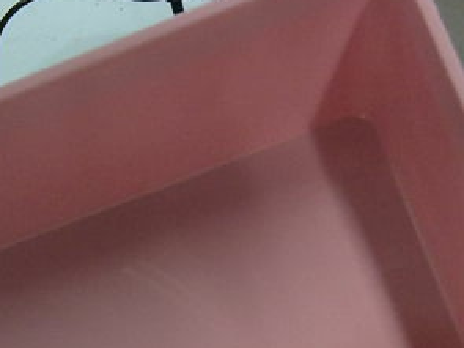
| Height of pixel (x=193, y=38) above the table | 9.3 cm |
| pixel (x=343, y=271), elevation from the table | 0.0 cm |
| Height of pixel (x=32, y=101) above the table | 9.3 cm |
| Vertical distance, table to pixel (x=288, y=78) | 5.0 cm |
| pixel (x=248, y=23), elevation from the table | 8.9 cm |
